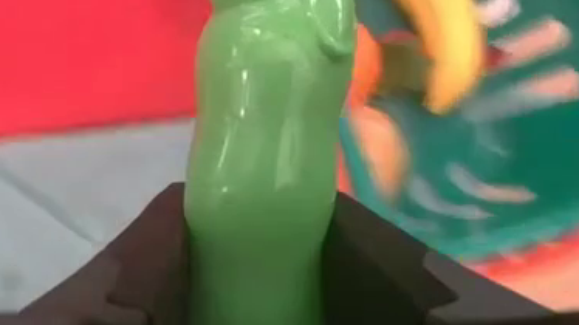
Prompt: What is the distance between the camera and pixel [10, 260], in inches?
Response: 9.3 inches

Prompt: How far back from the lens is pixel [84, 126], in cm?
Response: 25.3 centimeters

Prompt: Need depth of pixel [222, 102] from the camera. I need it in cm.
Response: 8.3 centimeters

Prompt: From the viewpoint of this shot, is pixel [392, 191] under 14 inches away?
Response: yes

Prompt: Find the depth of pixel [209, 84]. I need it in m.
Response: 0.085 meters

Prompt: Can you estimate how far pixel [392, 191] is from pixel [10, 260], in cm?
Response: 19.5 centimeters

